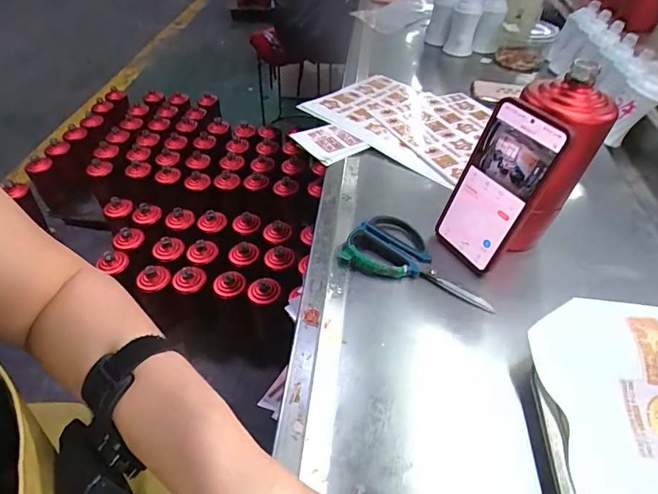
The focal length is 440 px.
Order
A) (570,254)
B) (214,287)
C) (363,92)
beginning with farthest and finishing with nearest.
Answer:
(214,287), (363,92), (570,254)

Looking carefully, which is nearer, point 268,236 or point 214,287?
point 214,287

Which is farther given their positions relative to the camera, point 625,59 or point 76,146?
point 76,146

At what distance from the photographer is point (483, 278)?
48.1cm

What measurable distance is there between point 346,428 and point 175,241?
2.784ft

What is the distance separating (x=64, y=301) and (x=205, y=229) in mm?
855

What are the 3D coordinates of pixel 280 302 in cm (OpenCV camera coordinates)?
(-11.0, 12.4, 97.1)

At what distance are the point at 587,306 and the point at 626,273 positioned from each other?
0.470 feet

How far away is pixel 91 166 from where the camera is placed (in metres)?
1.277

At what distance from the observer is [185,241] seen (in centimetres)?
113.4

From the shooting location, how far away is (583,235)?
530 mm

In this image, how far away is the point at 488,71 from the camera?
102.5 centimetres

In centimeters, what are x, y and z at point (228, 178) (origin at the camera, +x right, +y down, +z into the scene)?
(-30.3, -20.5, 128.9)

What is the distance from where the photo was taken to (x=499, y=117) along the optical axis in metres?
0.437

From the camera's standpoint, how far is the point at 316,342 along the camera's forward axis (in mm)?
406

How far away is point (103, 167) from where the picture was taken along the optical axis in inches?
51.20

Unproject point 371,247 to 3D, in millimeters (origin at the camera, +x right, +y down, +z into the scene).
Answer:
(46, 1, 494)

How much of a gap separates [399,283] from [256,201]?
0.864 metres

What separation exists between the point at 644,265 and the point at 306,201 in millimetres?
853

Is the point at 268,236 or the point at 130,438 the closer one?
the point at 130,438

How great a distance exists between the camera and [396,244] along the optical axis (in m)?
0.495

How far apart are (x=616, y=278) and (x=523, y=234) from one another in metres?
0.114

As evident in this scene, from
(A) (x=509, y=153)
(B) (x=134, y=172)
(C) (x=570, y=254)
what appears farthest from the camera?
(B) (x=134, y=172)
